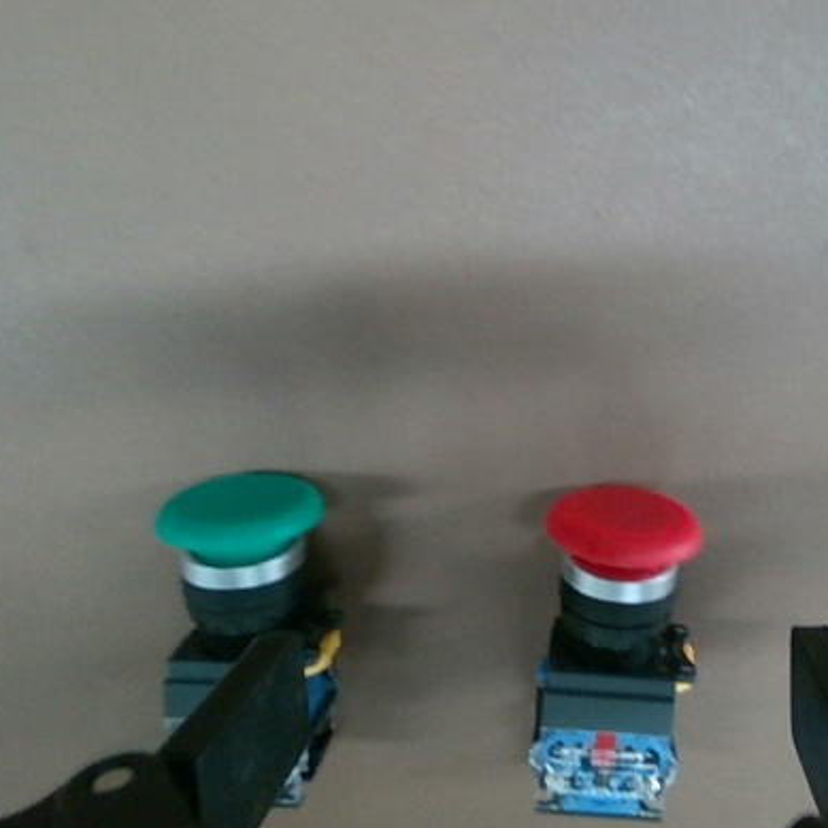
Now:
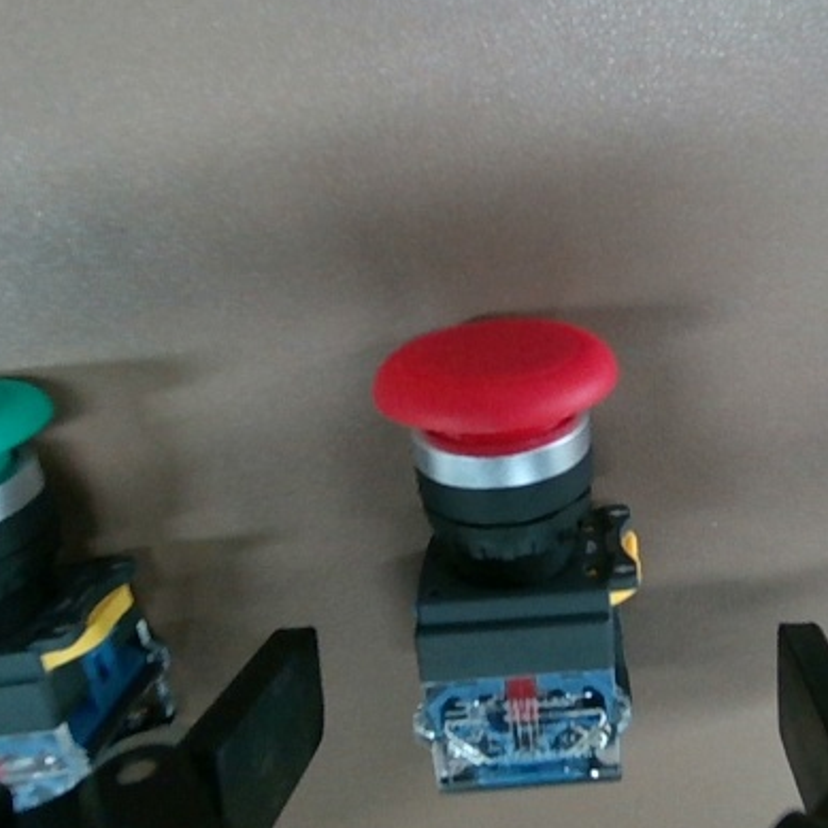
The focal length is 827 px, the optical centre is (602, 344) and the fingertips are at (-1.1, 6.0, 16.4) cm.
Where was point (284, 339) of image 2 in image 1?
[475, 476]
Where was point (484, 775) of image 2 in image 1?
[568, 802]
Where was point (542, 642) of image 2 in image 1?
[625, 711]
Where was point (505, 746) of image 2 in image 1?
[586, 782]
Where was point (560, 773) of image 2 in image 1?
[620, 809]
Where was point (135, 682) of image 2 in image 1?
[322, 702]
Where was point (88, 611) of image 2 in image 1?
[319, 643]
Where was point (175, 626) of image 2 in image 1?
[352, 666]
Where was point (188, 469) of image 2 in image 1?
[392, 555]
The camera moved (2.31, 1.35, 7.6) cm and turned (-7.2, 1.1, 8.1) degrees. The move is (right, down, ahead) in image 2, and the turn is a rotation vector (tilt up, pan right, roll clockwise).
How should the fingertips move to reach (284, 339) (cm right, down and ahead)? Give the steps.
Match in image 1: (475, 476)
Lens distortion: small
Without the rotation = (475, 476) rotated by (7.2, -1.1, -8.1) degrees = (473, 389)
Shift in x = 473 - 284 = 189 px
Pixels from centre = 473 - 602 = -129 px
Depth = (focal length * move right - pixels from centre * move ahead) / shift = (827 * 2.31 - (-129) * 7.6) / 189 = (1910.37 - (-980.4)) / 189 = 2890.77 / 189 = 15.3 cm
Right of the camera = (x - centre x) * depth / focal length = (284 - 602) * 15.3 / 827 = -5.9 cm
Down from the camera = (y - centre y) * depth / focal length = (339 - 344) * 15.3 / 827 = -0.1 cm
From the fingertips = (right, down, depth) - fingertips = (-5.9, -0.1, 15.3) - (-1.1, 6.0, 16.4) = (-4.8, -6.1, -1.1) cm
Is that point where the fingertips would close? no
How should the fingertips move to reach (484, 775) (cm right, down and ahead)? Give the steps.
Match in image 1: (568, 802)
Lens distortion: small
Without the rotation = (568, 802) rotated by (7.2, -1.1, -8.1) degrees = (609, 676)
Shift in x = 609 - 484 = 125 px
Pixels from centre = 609 - 602 = 7 px
Depth = (focal length * move right - pixels from centre * move ahead) / shift = (827 * 2.31 - 7 * 7.6) / 125 = (1910.37 - 53.2) / 125 = 1857.17 / 125 = 14.9 cm
Right of the camera ≈ -2.2 cm
Down from the camera ≈ 7.9 cm
From the fingertips = (right, down, depth) - fingertips = (-2.2, 7.9, 14.9) - (-1.1, 6.0, 16.4) = (-1.1, 1.9, -1.5) cm
Is that point where the fingertips would close? maybe
